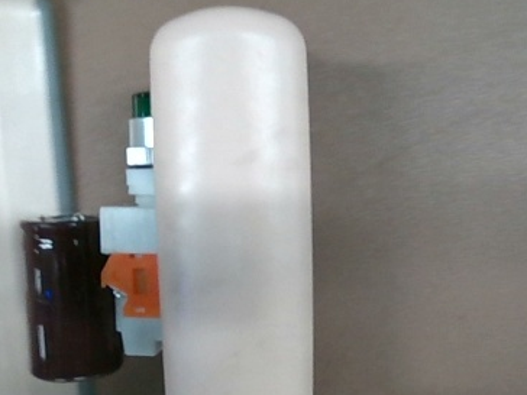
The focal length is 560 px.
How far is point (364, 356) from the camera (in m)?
0.20
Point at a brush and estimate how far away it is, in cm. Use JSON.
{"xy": [236, 243], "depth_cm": 12.8}
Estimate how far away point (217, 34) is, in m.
0.12
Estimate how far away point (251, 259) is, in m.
0.13
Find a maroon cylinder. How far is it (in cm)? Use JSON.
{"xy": [73, 297], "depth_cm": 17.5}
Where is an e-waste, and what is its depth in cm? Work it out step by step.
Pixel: (109, 294)
Endpoints: (60, 217), (80, 378)
Apparent span = sqrt((80 - 60)**2 + (378 - 217)**2) = 162 px
Actual span ~ 5.2 cm
Distance from the camera = focal length * actual span / apparent span = 560 * 5.2 / 162 = 18.0 cm
